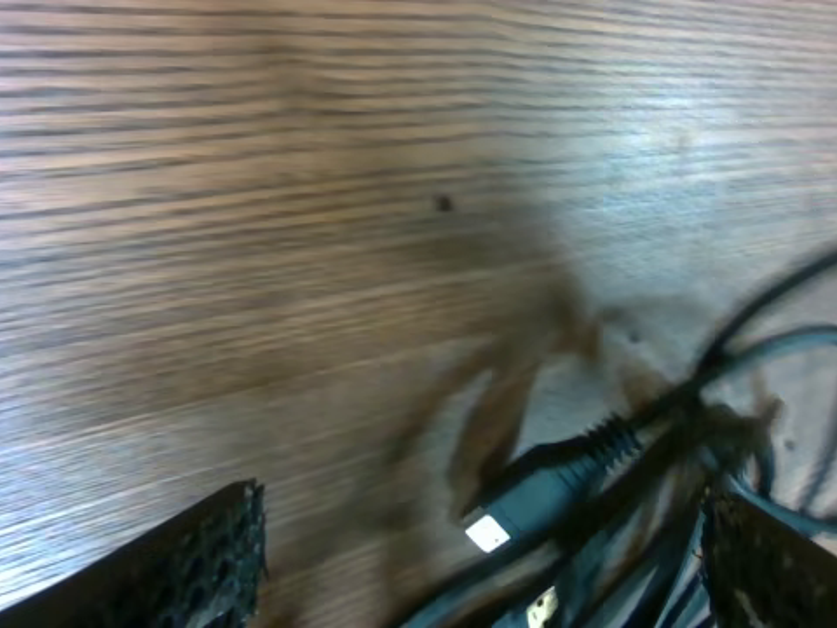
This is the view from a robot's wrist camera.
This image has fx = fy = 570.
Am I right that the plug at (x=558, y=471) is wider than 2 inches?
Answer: no
